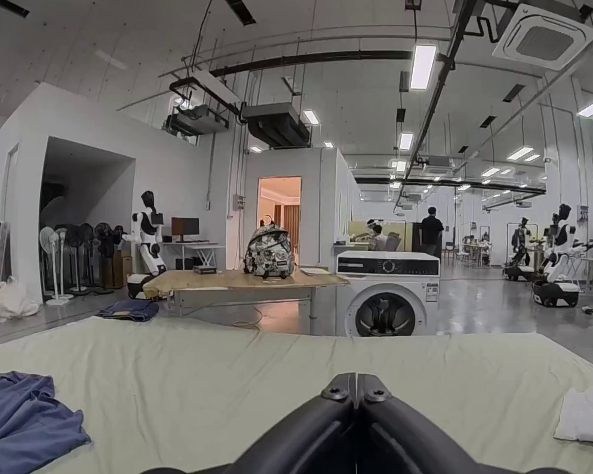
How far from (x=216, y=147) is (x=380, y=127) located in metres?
4.62

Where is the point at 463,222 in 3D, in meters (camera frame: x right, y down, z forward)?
(4.671, -0.468, 6.938)

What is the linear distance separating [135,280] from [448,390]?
4.15m

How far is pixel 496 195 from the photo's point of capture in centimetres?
650.2

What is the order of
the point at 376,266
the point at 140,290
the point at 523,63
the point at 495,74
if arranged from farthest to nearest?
the point at 495,74 → the point at 523,63 → the point at 140,290 → the point at 376,266

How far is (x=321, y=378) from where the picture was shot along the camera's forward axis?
0.71m

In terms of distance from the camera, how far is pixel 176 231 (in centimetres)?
556.9

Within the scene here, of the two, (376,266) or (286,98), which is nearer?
(376,266)

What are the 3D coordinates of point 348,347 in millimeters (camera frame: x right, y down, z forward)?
(173, 393, 930)

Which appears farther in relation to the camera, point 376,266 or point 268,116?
point 268,116

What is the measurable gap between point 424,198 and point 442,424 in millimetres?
7991

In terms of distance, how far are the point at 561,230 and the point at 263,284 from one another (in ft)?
13.75

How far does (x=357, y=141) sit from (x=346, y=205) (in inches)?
80.15

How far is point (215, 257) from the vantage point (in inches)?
252.06

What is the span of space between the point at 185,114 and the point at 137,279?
3.67 m

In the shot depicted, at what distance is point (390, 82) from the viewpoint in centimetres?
666.0

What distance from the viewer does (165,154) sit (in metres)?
5.61

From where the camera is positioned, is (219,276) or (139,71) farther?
(139,71)

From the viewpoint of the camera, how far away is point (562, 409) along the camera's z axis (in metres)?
0.34

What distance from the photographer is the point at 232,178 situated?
671.7 centimetres

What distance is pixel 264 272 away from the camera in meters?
1.50

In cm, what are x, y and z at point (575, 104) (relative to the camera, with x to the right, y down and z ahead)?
(638.5, -344.6, 387.4)

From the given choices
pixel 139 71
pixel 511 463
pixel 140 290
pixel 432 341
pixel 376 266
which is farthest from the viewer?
pixel 139 71
